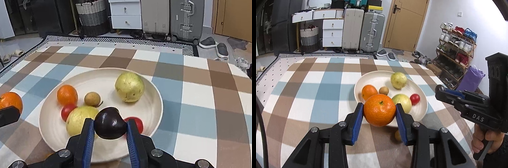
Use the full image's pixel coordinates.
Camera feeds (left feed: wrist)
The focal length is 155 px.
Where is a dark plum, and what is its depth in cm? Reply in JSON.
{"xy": [110, 123], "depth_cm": 11.8}
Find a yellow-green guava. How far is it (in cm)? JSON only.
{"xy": [129, 87], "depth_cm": 24.4}
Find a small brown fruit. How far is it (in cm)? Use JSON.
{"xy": [92, 99], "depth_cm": 26.3}
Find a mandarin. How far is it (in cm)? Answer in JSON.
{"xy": [8, 102], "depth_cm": 16.1}
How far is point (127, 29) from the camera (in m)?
1.781
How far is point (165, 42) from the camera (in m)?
1.567
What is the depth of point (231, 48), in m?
1.323
